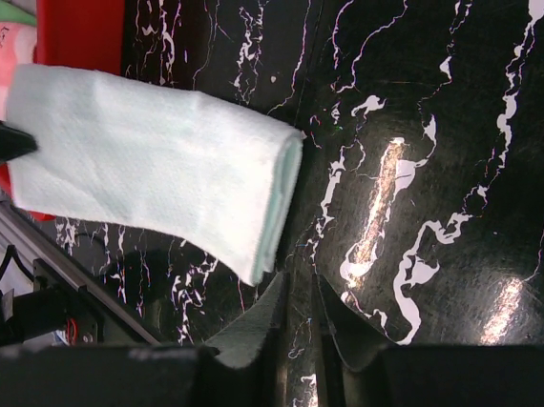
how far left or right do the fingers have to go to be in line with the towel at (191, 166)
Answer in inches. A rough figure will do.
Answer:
3 left
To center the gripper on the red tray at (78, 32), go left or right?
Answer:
left
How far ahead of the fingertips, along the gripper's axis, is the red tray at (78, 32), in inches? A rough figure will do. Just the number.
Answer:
10
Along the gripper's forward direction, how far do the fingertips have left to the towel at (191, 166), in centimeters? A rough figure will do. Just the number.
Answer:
15
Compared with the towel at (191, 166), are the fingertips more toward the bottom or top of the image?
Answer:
bottom
